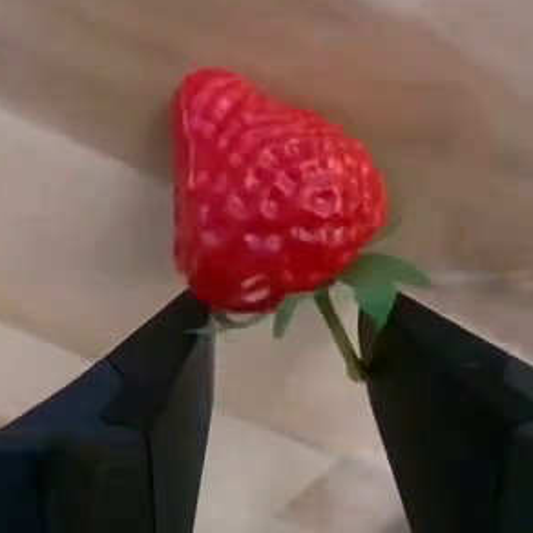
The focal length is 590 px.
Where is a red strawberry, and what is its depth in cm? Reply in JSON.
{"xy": [271, 196], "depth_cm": 8.3}
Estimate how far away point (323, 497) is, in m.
0.155
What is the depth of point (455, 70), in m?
0.086
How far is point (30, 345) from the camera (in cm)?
13.4
